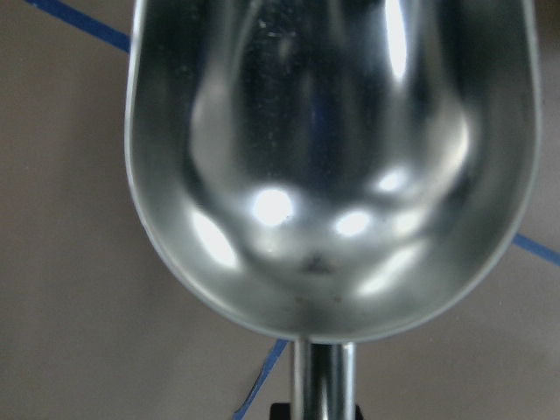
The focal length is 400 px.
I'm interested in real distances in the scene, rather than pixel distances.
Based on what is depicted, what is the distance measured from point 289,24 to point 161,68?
43mm

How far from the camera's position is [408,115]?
0.128 m

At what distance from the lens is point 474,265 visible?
0.118 meters

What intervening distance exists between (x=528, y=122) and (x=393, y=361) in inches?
11.65

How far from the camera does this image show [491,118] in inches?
5.06

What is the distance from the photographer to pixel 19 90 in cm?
26.1

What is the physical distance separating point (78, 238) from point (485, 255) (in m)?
0.277

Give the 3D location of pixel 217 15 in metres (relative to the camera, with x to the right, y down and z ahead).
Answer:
(-0.020, -0.062, 0.130)

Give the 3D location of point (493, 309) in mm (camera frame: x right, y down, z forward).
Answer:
(192, 91, 364)

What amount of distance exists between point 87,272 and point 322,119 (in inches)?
10.02

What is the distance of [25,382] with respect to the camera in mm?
336

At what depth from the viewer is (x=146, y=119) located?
128 mm

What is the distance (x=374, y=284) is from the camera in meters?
0.117

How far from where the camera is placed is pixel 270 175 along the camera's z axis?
4.96 inches

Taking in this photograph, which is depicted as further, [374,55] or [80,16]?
[80,16]

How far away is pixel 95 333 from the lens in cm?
32.8

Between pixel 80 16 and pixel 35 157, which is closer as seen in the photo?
pixel 80 16

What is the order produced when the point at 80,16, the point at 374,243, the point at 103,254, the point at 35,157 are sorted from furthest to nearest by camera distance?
1. the point at 103,254
2. the point at 35,157
3. the point at 80,16
4. the point at 374,243

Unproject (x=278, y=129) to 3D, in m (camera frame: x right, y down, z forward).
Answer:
(-0.001, -0.025, 0.127)

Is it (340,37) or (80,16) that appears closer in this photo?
(340,37)

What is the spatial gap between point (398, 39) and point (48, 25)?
0.226 m

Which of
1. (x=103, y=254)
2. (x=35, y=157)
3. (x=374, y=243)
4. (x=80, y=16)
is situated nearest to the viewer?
(x=374, y=243)

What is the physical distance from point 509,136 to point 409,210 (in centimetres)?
4.2
